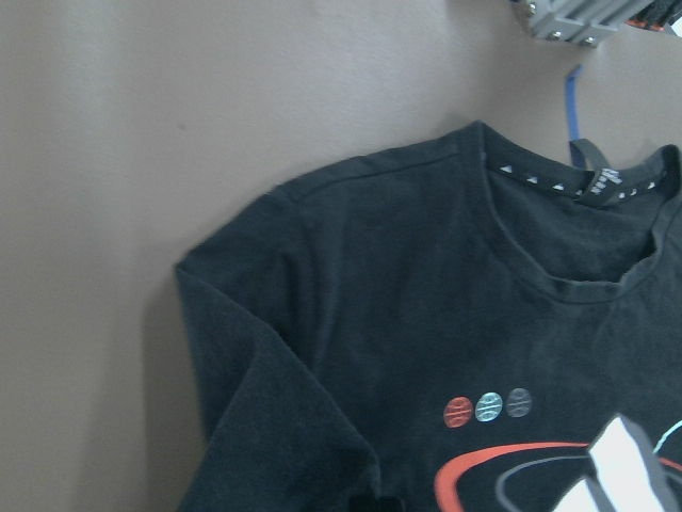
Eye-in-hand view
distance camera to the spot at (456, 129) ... 34 cm
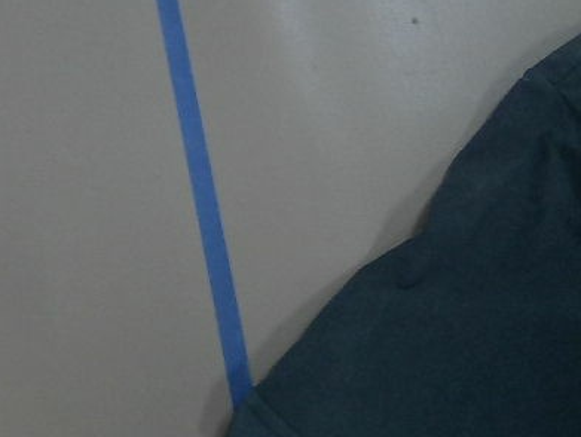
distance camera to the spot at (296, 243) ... 31 cm
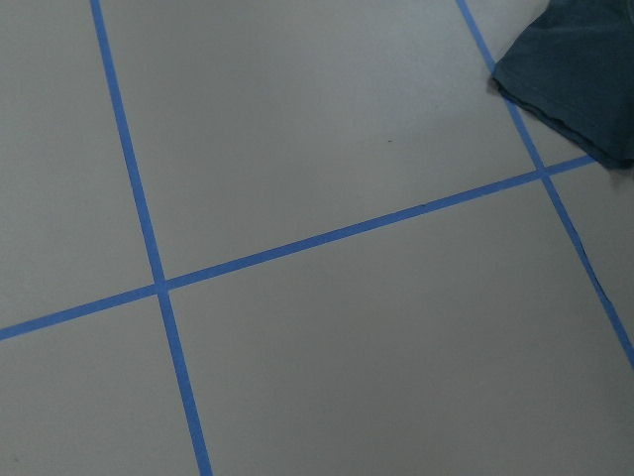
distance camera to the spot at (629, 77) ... 52 cm
